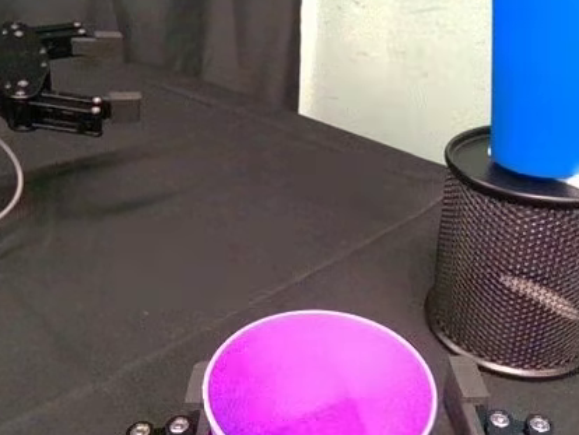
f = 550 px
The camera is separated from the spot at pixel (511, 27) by 8.4 in.
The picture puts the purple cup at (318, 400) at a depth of 6.7 in.
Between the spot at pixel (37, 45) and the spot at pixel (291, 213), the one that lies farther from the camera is the spot at pixel (291, 213).
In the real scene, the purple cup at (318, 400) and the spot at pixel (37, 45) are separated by 12.0 in, point to point.
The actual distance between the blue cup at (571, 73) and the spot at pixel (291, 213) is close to 9.5 in.
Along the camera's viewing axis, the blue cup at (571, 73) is 8.1 in out.
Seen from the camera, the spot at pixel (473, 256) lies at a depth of 9.9 in.
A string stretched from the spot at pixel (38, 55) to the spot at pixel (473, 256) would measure 11.4 in.
